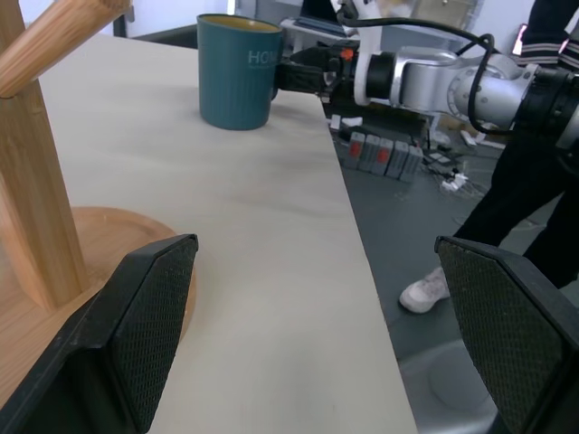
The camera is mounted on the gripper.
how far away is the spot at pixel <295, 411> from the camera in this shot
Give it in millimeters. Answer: Roughly 161 mm.
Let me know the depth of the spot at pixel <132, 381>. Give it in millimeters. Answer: Roughly 63 mm.
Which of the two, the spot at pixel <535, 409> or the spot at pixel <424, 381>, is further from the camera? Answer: The spot at pixel <424, 381>.
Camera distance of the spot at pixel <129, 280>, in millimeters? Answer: Roughly 69 mm.
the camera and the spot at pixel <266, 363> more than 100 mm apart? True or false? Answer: True.
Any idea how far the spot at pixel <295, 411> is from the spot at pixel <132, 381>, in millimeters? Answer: Roughly 118 mm.
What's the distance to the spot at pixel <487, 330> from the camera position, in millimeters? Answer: Roughly 78 mm.
